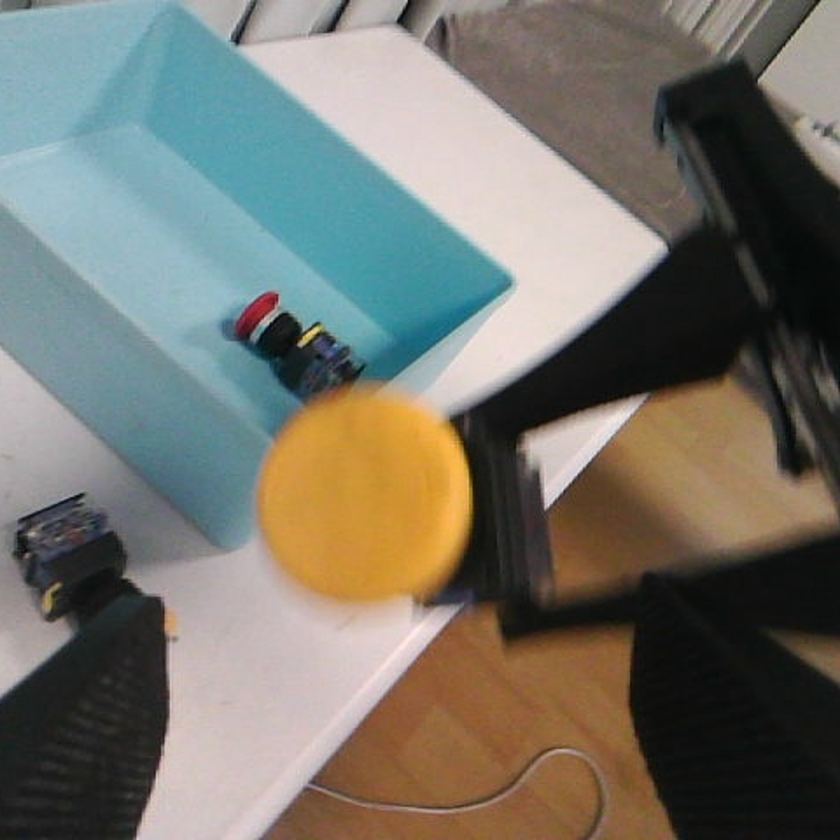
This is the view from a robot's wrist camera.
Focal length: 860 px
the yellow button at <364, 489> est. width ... 3.4 cm
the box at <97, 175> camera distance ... 57.6 cm
